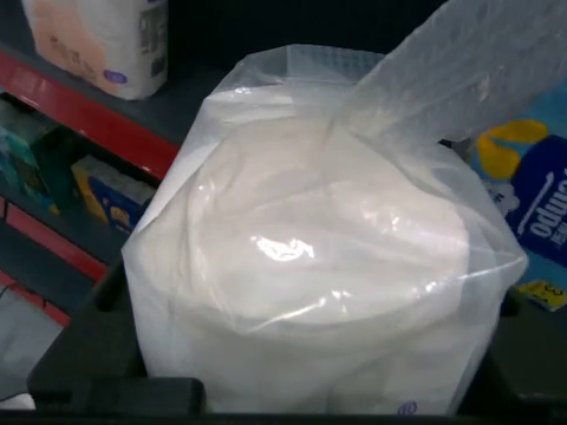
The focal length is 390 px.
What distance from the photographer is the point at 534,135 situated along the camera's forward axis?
28.8 centimetres

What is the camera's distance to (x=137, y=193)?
714mm

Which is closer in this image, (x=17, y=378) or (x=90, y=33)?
(x=90, y=33)

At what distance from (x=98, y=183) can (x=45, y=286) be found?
498 millimetres

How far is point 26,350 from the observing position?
1.043m

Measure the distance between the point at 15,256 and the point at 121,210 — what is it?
549 millimetres

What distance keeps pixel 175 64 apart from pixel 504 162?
14.62 inches

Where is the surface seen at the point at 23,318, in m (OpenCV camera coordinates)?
(-0.766, 0.312, 1.082)

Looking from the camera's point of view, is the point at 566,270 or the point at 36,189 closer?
the point at 566,270

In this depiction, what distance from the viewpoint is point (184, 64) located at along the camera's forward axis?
46.6 centimetres

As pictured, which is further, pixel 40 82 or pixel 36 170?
pixel 36 170

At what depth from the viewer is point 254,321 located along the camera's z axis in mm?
68

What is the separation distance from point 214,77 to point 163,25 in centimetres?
9.0

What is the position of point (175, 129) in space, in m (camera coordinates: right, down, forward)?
(-0.113, -0.087, 0.396)

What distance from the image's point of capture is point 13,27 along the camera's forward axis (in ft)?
1.470

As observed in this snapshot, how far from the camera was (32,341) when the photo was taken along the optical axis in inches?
41.53

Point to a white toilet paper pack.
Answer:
(321, 260)

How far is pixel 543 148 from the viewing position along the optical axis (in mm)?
292
